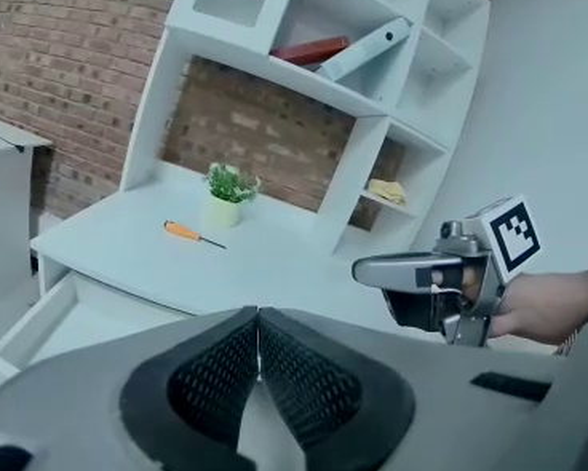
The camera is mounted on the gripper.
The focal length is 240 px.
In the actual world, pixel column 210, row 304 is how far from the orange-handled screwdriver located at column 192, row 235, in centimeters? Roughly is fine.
Somewhere around 22 centimeters.
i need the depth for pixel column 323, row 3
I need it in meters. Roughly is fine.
The depth is 0.61 meters.
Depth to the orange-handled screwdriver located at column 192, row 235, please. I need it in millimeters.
It's about 578 millimeters away.
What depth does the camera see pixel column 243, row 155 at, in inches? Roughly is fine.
36 inches.
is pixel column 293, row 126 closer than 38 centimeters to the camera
No.
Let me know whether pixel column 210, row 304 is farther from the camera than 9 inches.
Yes.
